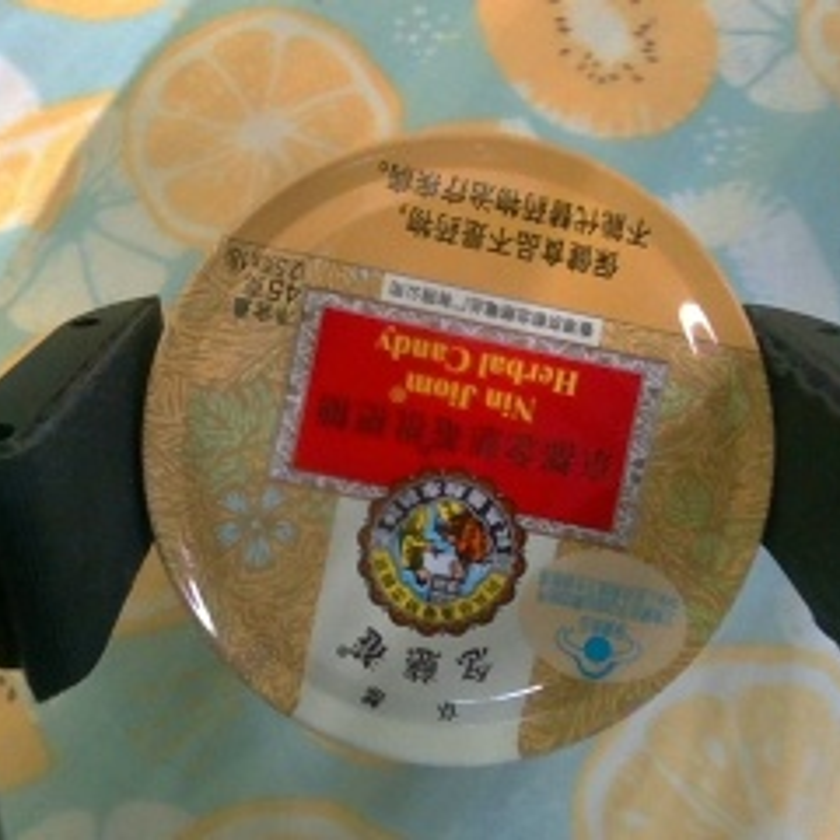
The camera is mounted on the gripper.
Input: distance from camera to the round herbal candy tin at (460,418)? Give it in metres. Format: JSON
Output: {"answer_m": 0.075}
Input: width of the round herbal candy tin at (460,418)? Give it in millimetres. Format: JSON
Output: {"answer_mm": 63}
